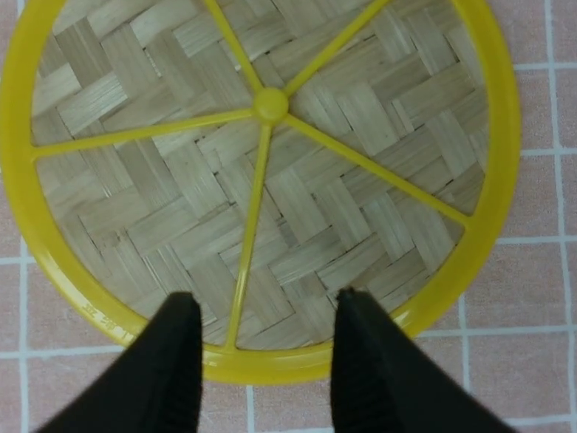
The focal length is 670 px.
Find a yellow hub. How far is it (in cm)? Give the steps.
Location: (270, 103)
Edge pixels: (270, 88), (270, 125)
Size in pixels = 125 − 88 = 37 px
Actual size ≈ 1.5 cm
Depth = focal length × actual size ÷ size in pixels = 670 × 1.5 ÷ 37 = 27.2 cm
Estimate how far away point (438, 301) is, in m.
0.28
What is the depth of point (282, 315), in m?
0.27
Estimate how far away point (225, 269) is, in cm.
27.0
